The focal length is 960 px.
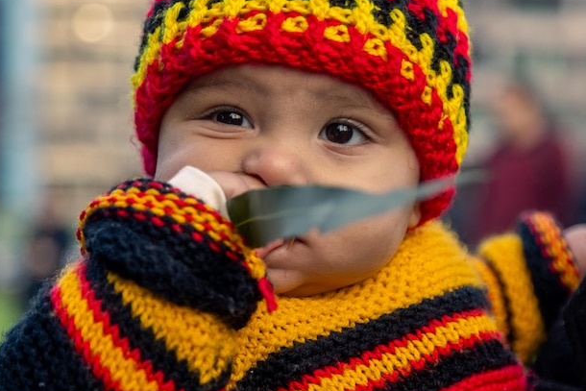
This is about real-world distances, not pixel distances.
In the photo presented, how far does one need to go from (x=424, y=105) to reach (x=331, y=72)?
0.17 metres

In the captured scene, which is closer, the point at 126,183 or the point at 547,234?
the point at 126,183

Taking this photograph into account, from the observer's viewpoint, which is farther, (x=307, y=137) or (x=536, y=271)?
(x=536, y=271)

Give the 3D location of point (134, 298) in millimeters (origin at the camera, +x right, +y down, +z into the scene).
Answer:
(-194, 126, 1174)

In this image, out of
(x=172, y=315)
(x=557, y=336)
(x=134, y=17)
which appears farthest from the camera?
(x=134, y=17)

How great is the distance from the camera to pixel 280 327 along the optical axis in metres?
1.34

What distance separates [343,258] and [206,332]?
0.82 feet

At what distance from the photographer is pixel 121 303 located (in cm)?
117

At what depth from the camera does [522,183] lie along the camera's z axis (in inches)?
228

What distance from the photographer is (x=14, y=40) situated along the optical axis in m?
54.2

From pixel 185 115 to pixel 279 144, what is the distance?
18 cm

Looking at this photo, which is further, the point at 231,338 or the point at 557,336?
the point at 557,336

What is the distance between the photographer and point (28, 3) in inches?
1964

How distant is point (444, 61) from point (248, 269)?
20.1 inches

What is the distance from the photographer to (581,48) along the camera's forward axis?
34036mm

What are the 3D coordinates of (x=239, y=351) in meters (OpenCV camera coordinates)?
(-0.07, 0.22, 1.34)

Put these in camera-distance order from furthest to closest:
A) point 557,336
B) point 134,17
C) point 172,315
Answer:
point 134,17, point 557,336, point 172,315

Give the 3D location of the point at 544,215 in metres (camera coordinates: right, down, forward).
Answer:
(0.47, 0.04, 1.77)

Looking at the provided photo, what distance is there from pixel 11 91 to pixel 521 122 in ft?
153

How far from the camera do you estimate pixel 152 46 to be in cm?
148

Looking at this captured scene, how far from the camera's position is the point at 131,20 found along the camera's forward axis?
43.0 m

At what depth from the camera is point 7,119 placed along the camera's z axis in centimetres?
4703

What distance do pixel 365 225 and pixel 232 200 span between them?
223 millimetres
